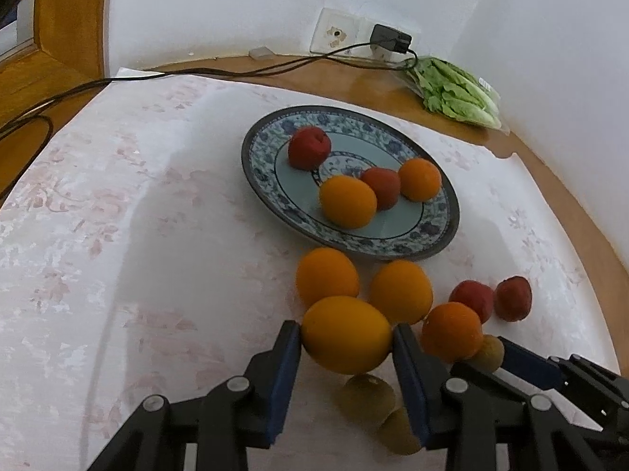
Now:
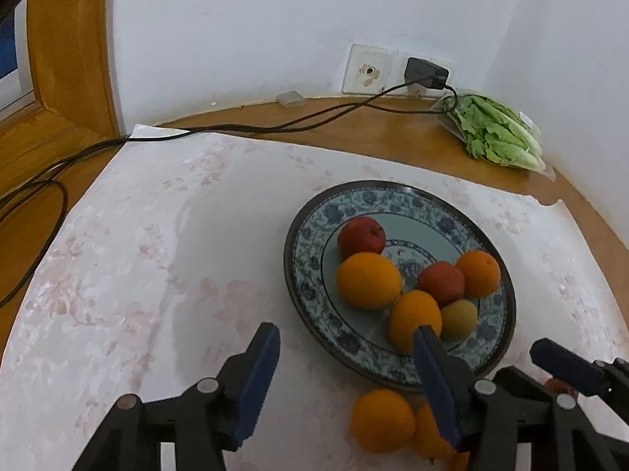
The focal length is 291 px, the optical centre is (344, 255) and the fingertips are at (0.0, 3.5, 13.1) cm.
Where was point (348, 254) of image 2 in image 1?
[296, 152]
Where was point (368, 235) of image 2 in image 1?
[313, 140]
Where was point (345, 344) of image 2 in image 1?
[291, 215]
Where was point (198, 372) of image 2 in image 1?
[156, 236]
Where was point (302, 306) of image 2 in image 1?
[255, 182]
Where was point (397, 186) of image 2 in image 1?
[349, 113]
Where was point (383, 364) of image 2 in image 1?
[325, 235]
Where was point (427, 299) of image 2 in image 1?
[363, 186]
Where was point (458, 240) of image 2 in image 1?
[404, 159]
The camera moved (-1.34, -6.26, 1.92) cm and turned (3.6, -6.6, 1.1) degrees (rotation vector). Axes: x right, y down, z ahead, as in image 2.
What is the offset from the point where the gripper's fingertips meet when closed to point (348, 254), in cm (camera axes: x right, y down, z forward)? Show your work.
Same point in image 1: (296, 152)
Lens distortion: too large to triangulate
Estimated depth ~ 18.5 cm
Right of the camera = (x - centre x) * depth / focal length = (348 - 344) * 18.5 / 291 = 0.3 cm
Down from the camera = (y - centre y) * depth / focal length = (254 - 255) * 18.5 / 291 = -0.1 cm
From the fingertips = (right, down, depth) - fingertips = (0.3, -0.1, 18.5) - (0.0, 3.5, 13.1) = (0.3, -3.6, 5.4) cm
Would the fingertips close on that exact spot? no
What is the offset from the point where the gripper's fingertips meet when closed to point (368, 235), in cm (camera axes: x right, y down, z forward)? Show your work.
Same point in image 1: (313, 140)
Lens distortion: too large to triangulate
Estimated depth ~ 18.3 cm
Right of the camera = (x - centre x) * depth / focal length = (368 - 344) * 18.3 / 291 = 1.5 cm
Down from the camera = (y - centre y) * depth / focal length = (235 - 255) * 18.3 / 291 = -1.3 cm
From the fingertips = (right, down, depth) - fingertips = (1.5, -1.3, 18.3) - (0.0, 3.5, 13.1) = (1.5, -4.8, 5.2) cm
Would the fingertips close on that exact spot? no
